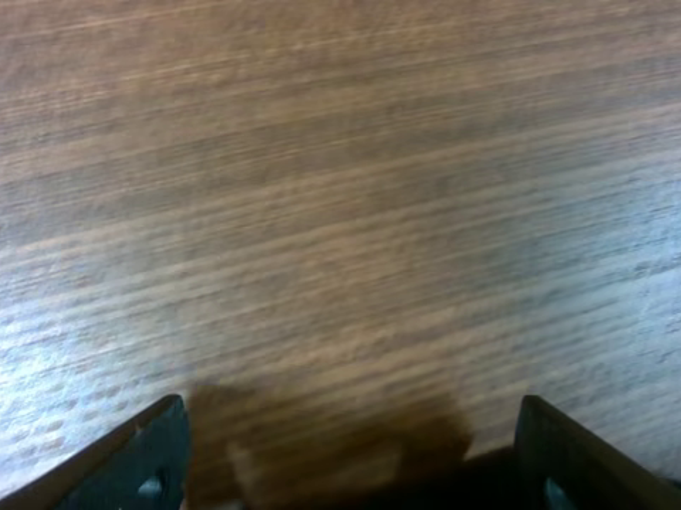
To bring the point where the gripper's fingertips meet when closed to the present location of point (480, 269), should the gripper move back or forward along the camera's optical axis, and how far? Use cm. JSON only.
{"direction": "forward", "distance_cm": 1.8}

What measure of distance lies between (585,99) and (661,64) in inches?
1.06

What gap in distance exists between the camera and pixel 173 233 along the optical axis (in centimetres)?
10.8

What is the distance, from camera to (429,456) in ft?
0.350

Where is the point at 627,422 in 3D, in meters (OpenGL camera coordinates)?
(0.072, -0.042, -0.112)

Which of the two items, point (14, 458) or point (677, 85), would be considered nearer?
point (14, 458)

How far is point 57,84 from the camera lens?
10.9cm

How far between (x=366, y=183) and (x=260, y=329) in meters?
0.043

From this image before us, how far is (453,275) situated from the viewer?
0.112 metres

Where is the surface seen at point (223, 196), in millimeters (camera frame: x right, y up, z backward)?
(-27, 14, -110)

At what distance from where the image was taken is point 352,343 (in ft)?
0.355

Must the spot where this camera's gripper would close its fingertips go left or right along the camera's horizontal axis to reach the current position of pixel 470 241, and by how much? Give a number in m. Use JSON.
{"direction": "right", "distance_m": 0.030}

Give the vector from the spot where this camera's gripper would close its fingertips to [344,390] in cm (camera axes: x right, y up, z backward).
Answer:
(-0.2, 0.3, -1.2)

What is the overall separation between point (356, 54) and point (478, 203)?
4.9 cm

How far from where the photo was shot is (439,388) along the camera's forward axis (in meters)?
0.109

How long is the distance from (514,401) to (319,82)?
92 mm

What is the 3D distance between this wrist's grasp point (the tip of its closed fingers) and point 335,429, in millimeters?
13

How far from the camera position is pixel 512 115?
0.119m

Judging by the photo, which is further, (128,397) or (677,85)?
(677,85)

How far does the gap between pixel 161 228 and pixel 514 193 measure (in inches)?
3.42

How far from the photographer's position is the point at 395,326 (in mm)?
110

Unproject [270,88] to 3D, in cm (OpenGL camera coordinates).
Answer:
(-1.7, 4.1, -11.4)

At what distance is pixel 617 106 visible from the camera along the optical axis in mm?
122
